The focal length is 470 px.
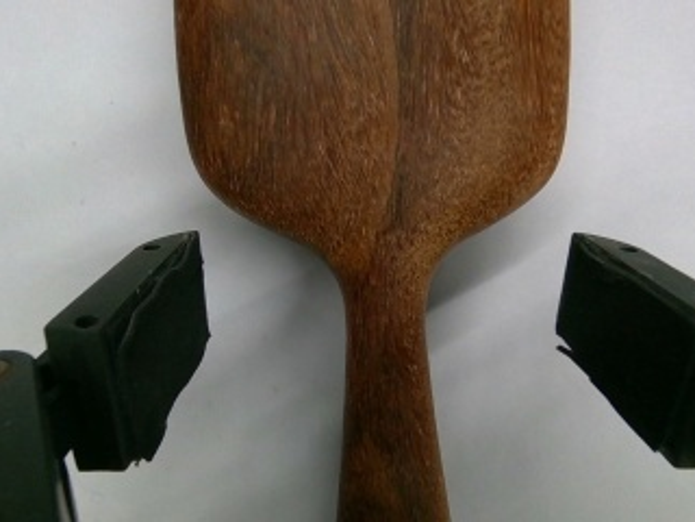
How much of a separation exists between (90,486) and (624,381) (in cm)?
12.7

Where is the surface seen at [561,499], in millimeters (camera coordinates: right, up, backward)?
(58, -64, -125)

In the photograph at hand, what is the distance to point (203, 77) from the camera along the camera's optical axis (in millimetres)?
95

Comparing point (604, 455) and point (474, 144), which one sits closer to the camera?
point (474, 144)

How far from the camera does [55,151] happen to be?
128 mm

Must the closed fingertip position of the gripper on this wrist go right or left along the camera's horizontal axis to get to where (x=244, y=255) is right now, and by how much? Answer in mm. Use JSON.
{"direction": "left", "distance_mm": 39}

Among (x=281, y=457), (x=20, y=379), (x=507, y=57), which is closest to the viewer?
(x=20, y=379)

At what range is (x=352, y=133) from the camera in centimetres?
9.2

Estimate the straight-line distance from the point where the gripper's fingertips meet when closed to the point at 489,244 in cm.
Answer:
3.4

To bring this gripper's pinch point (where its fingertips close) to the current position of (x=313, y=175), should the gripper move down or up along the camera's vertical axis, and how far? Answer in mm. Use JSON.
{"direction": "up", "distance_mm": 19}

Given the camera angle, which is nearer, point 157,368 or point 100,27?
point 157,368

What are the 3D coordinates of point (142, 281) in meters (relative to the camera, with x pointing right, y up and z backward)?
(-0.033, -0.003, -0.077)

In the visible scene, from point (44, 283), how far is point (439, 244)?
0.340 ft

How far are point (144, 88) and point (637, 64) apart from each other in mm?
141

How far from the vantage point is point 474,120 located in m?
0.09

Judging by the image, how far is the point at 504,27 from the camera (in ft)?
0.30

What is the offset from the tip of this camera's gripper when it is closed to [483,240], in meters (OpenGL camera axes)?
(0.026, 0.008, -0.018)

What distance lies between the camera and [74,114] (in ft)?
0.42

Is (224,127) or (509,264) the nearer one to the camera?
(224,127)

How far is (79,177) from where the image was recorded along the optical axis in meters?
0.13

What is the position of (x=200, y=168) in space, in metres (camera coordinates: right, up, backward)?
(-0.031, 0.019, -0.099)

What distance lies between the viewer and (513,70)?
93 millimetres

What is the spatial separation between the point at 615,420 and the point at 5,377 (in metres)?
0.14

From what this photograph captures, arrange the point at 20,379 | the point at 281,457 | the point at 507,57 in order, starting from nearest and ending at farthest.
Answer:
the point at 20,379 → the point at 507,57 → the point at 281,457

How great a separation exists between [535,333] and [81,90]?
0.14m

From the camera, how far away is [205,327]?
0.316 ft
